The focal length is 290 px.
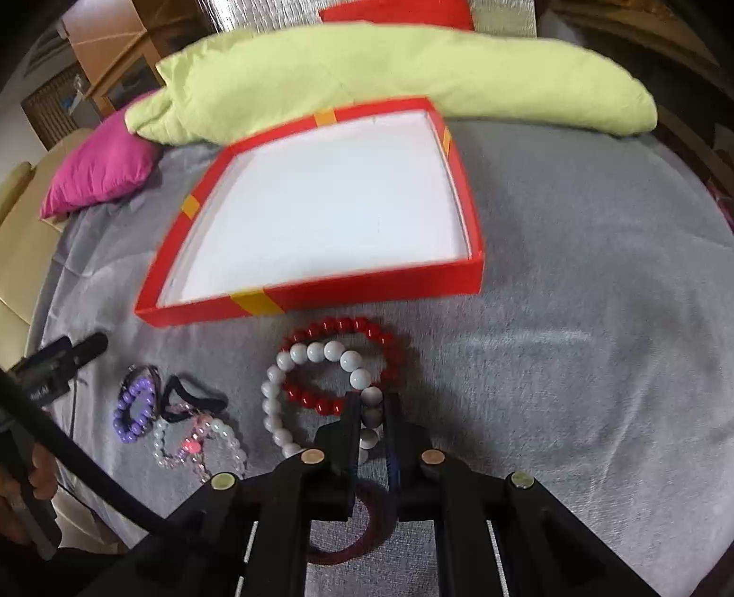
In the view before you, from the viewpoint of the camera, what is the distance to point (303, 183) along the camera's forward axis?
0.255 meters

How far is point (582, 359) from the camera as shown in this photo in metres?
0.121

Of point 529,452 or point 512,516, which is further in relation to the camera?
point 529,452

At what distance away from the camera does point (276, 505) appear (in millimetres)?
52

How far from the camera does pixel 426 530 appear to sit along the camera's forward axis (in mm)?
98

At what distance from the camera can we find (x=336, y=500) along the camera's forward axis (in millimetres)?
61

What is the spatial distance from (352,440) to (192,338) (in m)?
0.169

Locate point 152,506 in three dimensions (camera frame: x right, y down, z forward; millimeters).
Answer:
(-157, 145, 125)

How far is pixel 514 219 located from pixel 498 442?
0.489 ft

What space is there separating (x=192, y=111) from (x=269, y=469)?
18.88 inches

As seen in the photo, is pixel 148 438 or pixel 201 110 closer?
pixel 148 438

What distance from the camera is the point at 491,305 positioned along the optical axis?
150 mm

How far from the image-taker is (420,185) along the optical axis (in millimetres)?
213

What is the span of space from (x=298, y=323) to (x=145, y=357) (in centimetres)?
15.8

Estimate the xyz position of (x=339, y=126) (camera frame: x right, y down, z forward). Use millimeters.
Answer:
(-34, -212, 313)

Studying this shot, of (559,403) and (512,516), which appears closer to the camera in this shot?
(512,516)

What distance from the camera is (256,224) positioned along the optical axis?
9.33 inches

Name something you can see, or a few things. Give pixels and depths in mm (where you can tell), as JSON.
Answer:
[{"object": "red bead bracelet", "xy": [363, 324]}, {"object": "open red box", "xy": [315, 293], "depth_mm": 160}, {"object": "black hair tie", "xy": [206, 403]}, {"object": "dark red bangle", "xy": [358, 535]}, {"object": "purple bracelet", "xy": [133, 409]}, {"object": "white bead bracelet", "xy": [315, 353]}]
